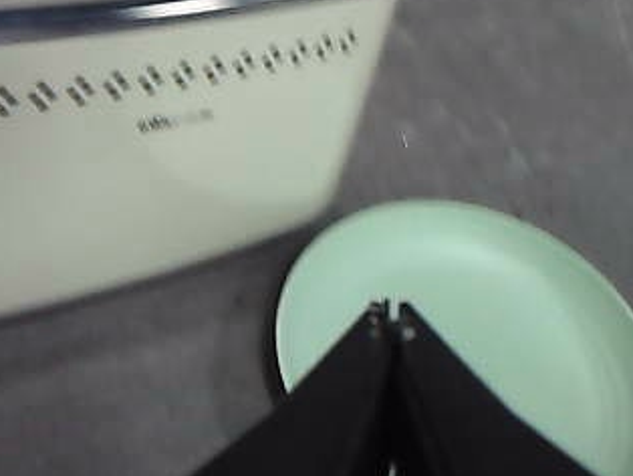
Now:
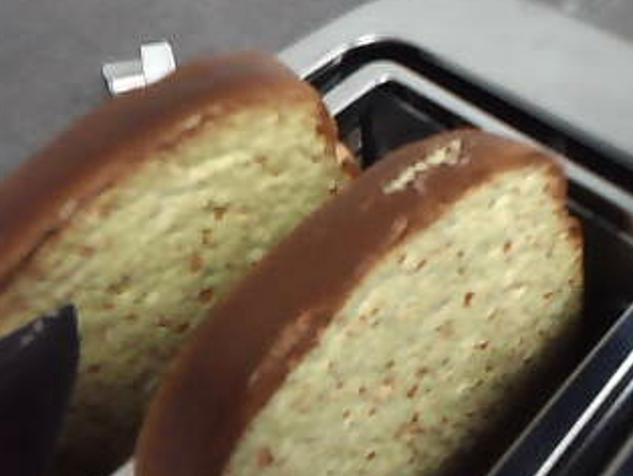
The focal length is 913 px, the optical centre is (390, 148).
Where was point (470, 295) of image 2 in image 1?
out of view
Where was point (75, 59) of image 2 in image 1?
out of view
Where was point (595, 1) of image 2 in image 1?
out of view
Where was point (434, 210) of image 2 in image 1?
out of view
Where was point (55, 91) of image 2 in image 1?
out of view
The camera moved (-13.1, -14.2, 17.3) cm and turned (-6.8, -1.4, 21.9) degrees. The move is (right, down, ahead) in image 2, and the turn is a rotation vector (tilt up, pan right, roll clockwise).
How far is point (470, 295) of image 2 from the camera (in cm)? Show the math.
In image 1: out of view, so can't triangulate
Estimated depth ≈ 17.9 cm
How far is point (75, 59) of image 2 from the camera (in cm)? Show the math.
In image 1: out of view, so can't triangulate
Estimated depth ≈ 54.3 cm
